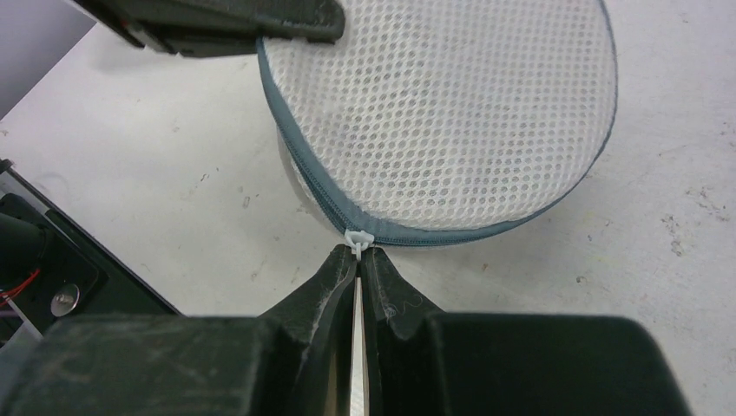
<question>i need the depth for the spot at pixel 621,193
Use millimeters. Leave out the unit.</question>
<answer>267</answer>
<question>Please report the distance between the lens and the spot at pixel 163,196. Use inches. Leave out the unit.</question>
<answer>14.8</answer>
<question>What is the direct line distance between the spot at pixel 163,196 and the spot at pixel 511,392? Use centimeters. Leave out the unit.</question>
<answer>40.9</answer>
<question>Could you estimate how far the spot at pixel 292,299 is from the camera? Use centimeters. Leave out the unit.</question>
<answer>9.1</answer>
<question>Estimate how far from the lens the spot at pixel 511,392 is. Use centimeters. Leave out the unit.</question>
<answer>3.0</answer>
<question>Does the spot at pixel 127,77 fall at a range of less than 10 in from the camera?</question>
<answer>no</answer>
